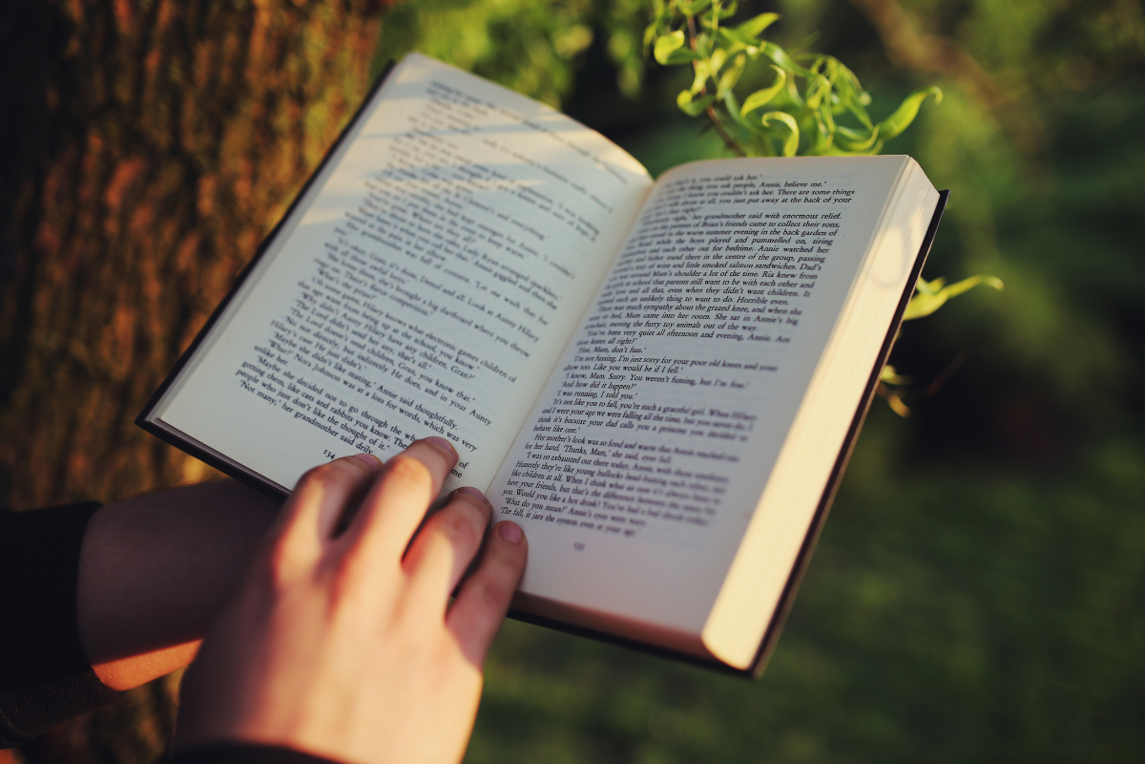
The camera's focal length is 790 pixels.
If I'm looking through this camera, how far away is the open book?
A: 65.6 cm
B: 30.4 cm
=> B: 30.4 cm
teleop here, will the open book fit between the pads at 15 cm open?
A: No
B: Yes
=> A: No
